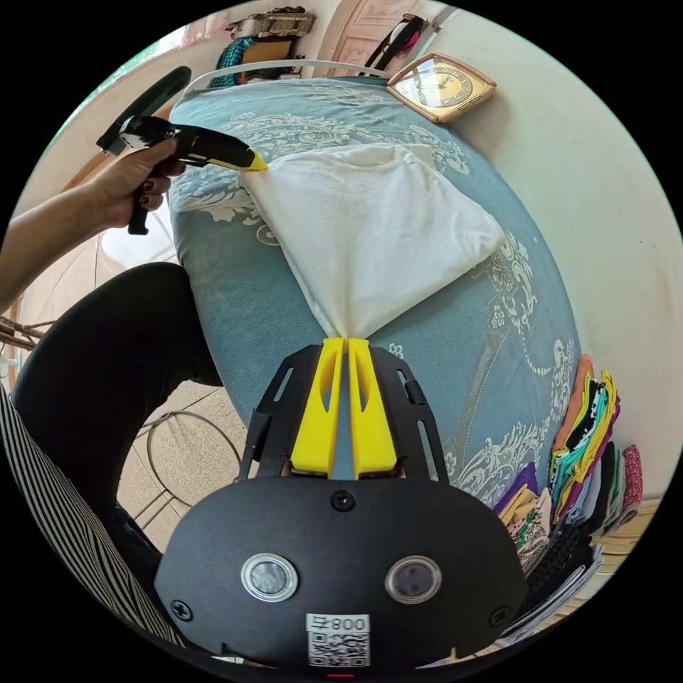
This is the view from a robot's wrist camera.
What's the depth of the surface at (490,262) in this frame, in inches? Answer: I'd say 12.6 in.
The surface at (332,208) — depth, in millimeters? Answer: Depth: 219 mm.
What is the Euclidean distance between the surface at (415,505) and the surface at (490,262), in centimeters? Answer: Roughly 45.0 cm in a straight line.
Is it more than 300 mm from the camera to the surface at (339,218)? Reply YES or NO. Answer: NO
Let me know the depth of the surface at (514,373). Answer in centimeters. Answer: That's 29.4 cm.
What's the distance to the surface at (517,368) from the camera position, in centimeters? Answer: Close to 29.8 cm.
